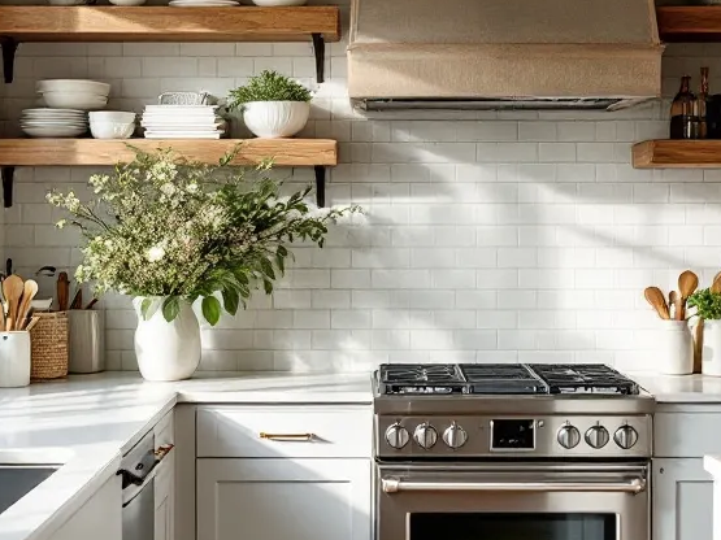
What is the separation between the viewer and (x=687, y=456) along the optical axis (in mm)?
4112

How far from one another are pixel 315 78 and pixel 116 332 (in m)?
1.15

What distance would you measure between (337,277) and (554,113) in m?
0.96

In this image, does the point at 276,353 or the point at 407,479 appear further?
the point at 276,353

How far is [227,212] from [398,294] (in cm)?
77

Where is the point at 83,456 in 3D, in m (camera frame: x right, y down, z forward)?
(-0.62, 0.42, 2.95)

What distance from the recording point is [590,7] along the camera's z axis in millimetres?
4184

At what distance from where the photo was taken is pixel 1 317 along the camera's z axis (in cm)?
421

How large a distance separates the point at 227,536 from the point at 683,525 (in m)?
1.40

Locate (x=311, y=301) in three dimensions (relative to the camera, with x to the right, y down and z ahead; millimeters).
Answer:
(-177, 113, 4698)

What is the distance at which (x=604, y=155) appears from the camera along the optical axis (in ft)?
15.4

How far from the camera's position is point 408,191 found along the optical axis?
4.69m

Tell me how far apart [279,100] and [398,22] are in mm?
505

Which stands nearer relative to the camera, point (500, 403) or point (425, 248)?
point (500, 403)

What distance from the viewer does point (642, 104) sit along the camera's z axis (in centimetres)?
468

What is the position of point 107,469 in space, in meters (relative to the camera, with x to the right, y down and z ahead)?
(-0.55, 0.44, 2.88)

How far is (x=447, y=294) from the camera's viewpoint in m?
4.70

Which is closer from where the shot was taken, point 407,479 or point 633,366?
point 407,479

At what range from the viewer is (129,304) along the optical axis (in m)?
4.68

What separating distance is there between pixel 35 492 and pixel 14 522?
28cm

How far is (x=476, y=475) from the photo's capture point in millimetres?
3998
